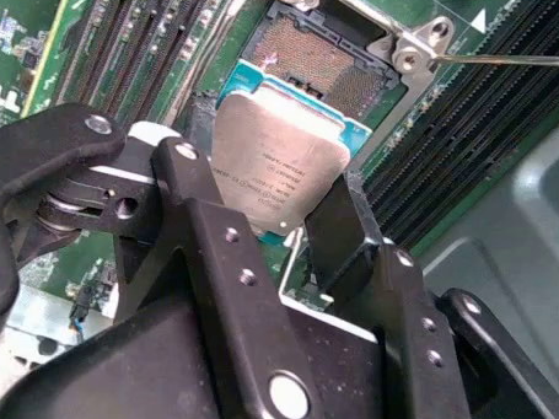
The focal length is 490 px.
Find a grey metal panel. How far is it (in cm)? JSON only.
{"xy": [543, 236], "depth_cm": 17.0}
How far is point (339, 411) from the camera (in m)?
0.07
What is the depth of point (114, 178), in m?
0.10
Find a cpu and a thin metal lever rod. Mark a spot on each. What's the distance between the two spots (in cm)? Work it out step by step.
Cpu: pixel (280, 171), depth ≈ 14.1 cm
Thin metal lever rod: pixel (543, 63), depth ≈ 12.6 cm
Gap in the image plane ≈ 7.3 cm
Depth gap = 14.1 - 12.6 = 1.5 cm
Total distance = √(gap in the image plane² + depth gap²) = √(7.3² + 1.5²) = 7.5 cm
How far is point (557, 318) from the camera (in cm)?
15.3
